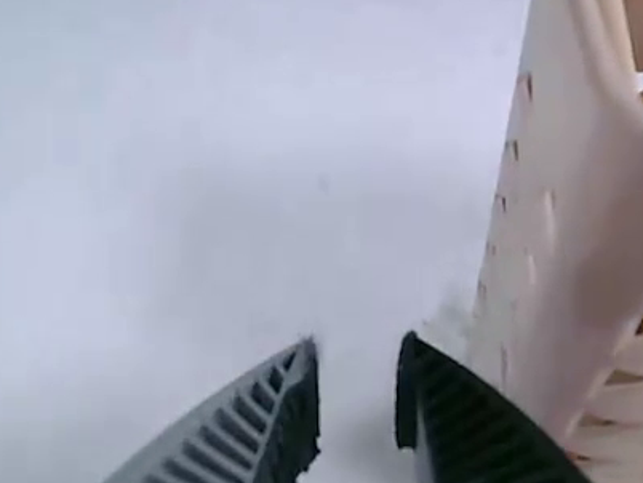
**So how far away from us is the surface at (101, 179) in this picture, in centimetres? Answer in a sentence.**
From the lens, the surface at (101, 179) is about 29.4cm away.

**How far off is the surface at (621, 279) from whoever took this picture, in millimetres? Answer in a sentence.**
The distance between the lens and the surface at (621, 279) is 89mm.

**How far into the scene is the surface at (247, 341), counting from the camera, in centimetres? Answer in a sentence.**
From the viewpoint of this photo, the surface at (247, 341) is 24.5cm away.

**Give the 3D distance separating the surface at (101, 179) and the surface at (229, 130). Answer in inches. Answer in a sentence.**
The surface at (101, 179) and the surface at (229, 130) are 2.2in apart.

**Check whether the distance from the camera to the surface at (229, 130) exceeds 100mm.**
Yes

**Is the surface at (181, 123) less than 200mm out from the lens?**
No

